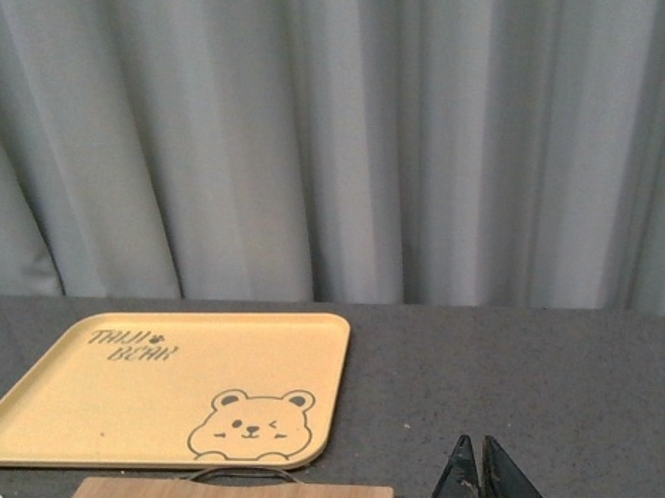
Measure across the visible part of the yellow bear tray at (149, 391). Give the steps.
Actual size ≈ 30.9 cm
Opposite edges: (12, 389), (337, 391)
Size in the image = √((337 - 12)² + (391 - 389)²) = 325 px
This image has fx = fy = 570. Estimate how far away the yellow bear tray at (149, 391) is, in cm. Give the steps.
Distance = focal length · actual size / size in the image = 570 · 30.9 / 325 = 54.2 cm
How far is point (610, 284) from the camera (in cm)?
67.1
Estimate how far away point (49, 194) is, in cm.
62.4
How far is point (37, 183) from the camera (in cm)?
62.2
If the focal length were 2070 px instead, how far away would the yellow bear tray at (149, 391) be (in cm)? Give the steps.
Distance = focal length · actual size / size in the image = 2070 · 30.9 / 325 = 196.8 cm
